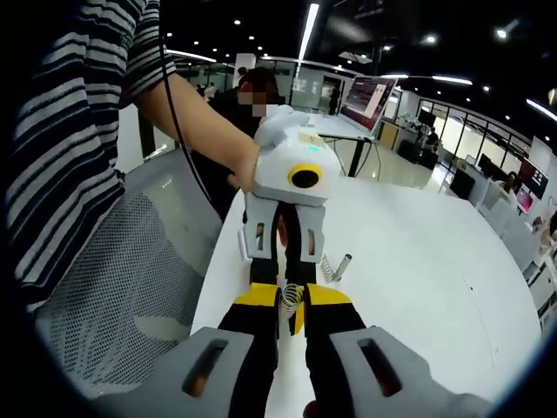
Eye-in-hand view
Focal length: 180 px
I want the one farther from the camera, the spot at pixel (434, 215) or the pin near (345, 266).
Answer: My answer is the spot at pixel (434, 215).
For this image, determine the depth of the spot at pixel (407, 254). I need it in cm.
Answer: Maybe 34.2 centimetres.
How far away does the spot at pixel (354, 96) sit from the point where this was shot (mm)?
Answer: It's 694 millimetres away.
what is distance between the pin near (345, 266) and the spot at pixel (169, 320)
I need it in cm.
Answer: Roughly 27.8 centimetres.
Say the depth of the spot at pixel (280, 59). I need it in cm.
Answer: Maybe 439.2 centimetres.
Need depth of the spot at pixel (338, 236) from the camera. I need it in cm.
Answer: 37.5 centimetres or so.
